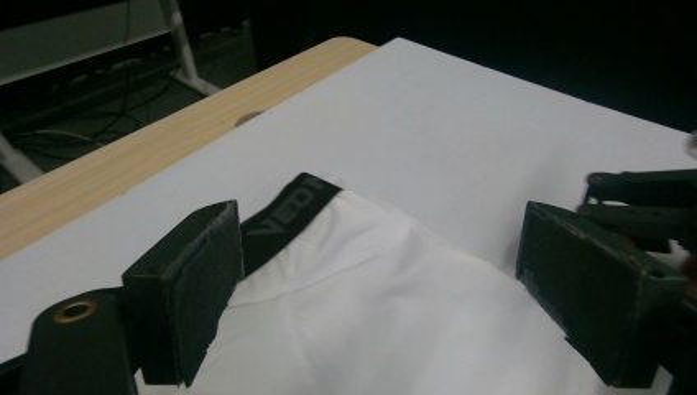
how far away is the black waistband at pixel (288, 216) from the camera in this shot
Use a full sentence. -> In this image, the depth of the black waistband at pixel (288, 216) is roughly 24.2 cm.
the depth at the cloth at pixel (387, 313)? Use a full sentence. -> The cloth at pixel (387, 313) lies at roughly 20.5 cm from the camera.
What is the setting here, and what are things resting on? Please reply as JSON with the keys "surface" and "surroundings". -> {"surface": "a flat white board or sheet on a light wood-coloured tabletop", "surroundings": "a dim indoor room with cables on the floor and white furniture legs in the background"}
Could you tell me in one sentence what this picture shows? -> A gripper's two dark jaws are held open over a white garment with a dark, lettered band, lying on a flat white surface.
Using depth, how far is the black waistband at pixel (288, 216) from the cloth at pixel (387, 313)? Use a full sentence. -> Going straight from the black waistband at pixel (288, 216) to the cloth at pixel (387, 313) covers 9.0 cm.
